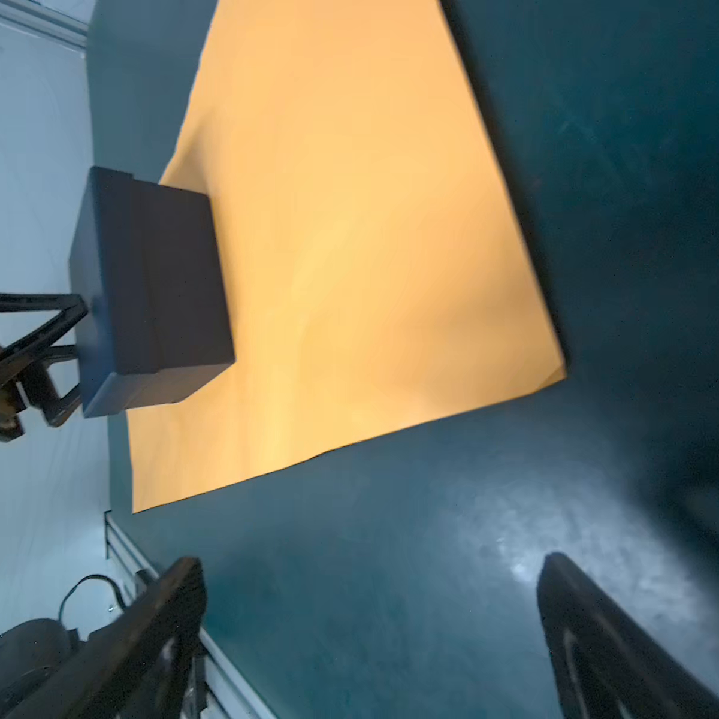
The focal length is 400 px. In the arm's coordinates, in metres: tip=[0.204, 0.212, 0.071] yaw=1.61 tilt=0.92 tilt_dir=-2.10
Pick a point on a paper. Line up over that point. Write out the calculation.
Paper: at (393, 323)
Going straight down, the gripper lands at: (501, 509)
Gap right in the image ≈ -0.046 m
Gap up in the image ≈ 0.061 m
Image right, in the arm's axes = (cos(yaw), sin(yaw)) = (cos(1.61), sin(1.61)) = (-0.039, 0.999)
Image up, in the arm's axes = (-sin(yaw), cos(yaw)) = (-0.999, -0.039)
Move = gap right × image right + gap up × image up = -0.046 × (-0.039, 0.999) + 0.061 × (-0.999, -0.039) = (-0.059, -0.048) m
New position = tip + move = (0.204, 0.212) + (-0.059, -0.048) = (0.145, 0.164) m
Length of the move = √((-0.059)² + (-0.048)²) = 0.076 m
Lined up already (within 0.02 m)? 0.076 ≥ 0.02, so no
